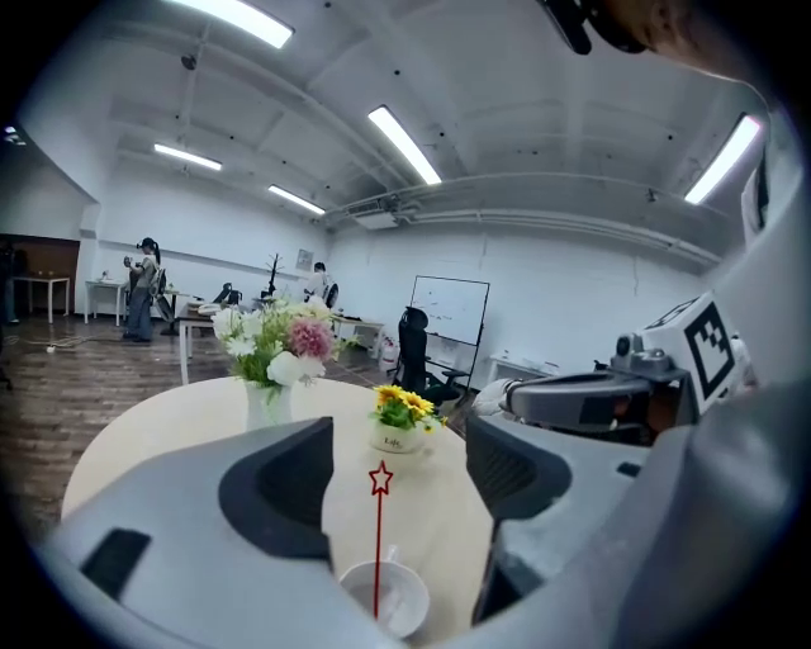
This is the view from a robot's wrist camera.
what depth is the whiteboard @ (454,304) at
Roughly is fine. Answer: 268 cm.
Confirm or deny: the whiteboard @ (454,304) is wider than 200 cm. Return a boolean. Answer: False
